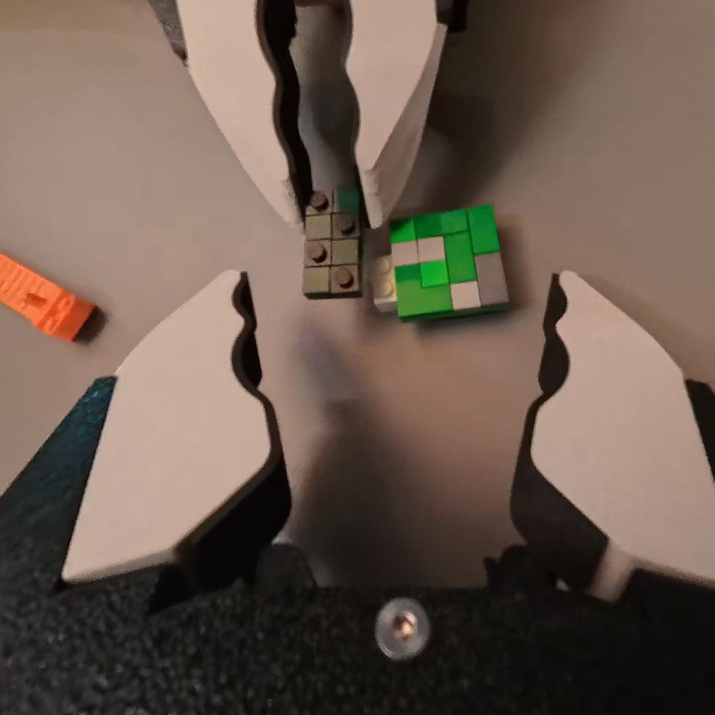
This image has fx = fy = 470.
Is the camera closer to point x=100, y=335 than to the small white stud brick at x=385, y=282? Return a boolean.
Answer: False
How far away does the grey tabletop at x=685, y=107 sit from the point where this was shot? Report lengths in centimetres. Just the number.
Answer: 13.9
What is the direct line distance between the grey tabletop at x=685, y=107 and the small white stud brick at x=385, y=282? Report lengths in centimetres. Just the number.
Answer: 11.8
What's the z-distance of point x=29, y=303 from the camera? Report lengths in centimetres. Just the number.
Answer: 18.1
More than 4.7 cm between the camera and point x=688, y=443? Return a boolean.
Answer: True
